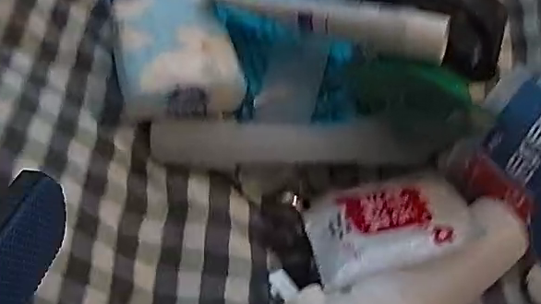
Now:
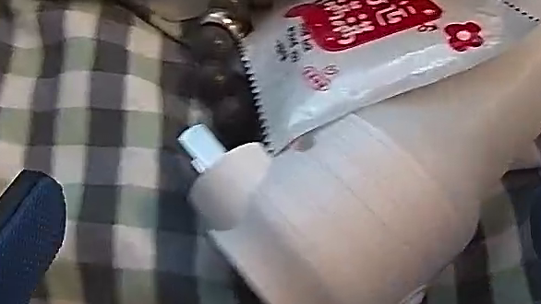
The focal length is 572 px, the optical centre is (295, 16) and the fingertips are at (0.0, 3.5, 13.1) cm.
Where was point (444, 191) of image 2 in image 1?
out of view
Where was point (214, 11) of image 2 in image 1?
[286, 193]
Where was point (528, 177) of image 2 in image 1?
out of view
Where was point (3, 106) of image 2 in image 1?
[141, 239]
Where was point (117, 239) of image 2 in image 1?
out of view
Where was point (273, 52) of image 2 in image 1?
[326, 228]
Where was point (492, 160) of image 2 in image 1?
out of view
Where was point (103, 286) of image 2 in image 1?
out of view
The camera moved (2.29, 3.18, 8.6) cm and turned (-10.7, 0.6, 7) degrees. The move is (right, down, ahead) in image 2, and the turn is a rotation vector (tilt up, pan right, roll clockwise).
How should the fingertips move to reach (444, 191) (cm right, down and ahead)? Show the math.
In image 1: out of view, so can't triangulate
Depth ≈ 10.1 cm
Right of the camera ≈ 2.8 cm
Down from the camera ≈ 3.3 cm
Offset = (right, down, depth) - fingertips = (2.8, 3.3, 10.1) - (0.0, 3.5, 13.1) = (2.8, -0.2, -3.0) cm
If I closed now, would that point be between the fingertips? maybe
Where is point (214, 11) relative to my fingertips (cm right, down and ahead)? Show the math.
In image 1: (286, 193)
Lens distortion: small
Without the rotation = (286, 193) rotated by (10.7, -0.6, -7) degrees = (295, 82)
Shift in x = 295 - 214 = 81 px
Pixels from centre = 295 - 295 = 0 px
Depth = (focal length × move right - pixels from centre × move ahead) / shift = (572 × 2.29 - 0 × 8.6) / 81 = (1309.88 - 0) / 81 = 1309.88 / 81 = 16.2 cm
Right of the camera = (x - centre x) × depth / focal length = (214 - 295) × 16.2 / 572 = -2.3 cm
Down from the camera = (y - centre y) × depth / focal length = (11 - 16) × 16.2 / 572 = -0.1 cm
Offset = (right, down, depth) - fingertips = (-2.3, -0.1, 16.2) - (0.0, 3.5, 13.1) = (-2.3, -3.6, 3.1) cm
If I closed now, would that point be between the fingertips? no
